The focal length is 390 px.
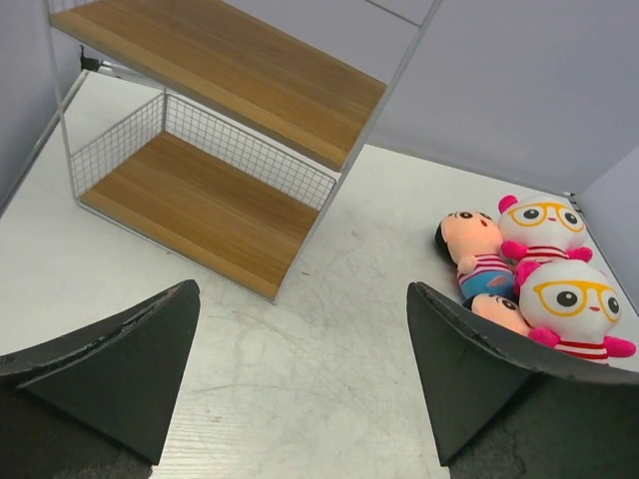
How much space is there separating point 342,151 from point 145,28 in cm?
22.7

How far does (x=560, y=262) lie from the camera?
1.708 ft

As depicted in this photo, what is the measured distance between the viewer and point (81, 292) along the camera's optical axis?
452 mm

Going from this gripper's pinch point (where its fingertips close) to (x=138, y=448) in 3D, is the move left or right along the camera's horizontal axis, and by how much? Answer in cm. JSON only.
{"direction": "left", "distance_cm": 4.1}

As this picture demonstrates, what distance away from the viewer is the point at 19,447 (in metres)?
0.063

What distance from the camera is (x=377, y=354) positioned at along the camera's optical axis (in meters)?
0.535

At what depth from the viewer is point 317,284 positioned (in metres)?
0.570

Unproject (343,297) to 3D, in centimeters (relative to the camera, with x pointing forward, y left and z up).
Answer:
(57.2, -3.9, -7.8)

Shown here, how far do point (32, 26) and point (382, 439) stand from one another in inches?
27.97

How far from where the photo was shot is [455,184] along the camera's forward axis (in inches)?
33.47

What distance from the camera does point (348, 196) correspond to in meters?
0.710

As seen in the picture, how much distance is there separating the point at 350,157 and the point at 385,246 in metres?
0.331

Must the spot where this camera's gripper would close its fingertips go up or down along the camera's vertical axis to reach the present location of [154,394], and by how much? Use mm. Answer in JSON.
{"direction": "down", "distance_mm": 25}

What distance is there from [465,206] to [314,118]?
544 millimetres

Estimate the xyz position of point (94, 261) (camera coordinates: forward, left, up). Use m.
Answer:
(0.480, 0.275, -0.022)

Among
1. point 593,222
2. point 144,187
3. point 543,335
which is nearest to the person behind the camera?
point 543,335

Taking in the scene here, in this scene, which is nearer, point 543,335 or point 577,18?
point 543,335

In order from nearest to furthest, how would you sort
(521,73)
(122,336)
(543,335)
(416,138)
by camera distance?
(122,336)
(543,335)
(521,73)
(416,138)

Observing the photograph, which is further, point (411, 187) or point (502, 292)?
point (411, 187)

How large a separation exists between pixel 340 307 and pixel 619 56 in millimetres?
731

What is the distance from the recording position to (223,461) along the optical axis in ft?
1.312

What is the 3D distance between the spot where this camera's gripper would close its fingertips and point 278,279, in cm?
39.3

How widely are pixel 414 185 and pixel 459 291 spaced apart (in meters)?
0.247

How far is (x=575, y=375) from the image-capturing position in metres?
0.064

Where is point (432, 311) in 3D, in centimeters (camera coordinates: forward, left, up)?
(11.7, -3.5, -2.0)

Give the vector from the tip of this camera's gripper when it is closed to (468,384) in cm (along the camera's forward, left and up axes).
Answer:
(-6.0, -4.0, -1.5)

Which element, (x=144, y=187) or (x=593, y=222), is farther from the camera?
(x=593, y=222)
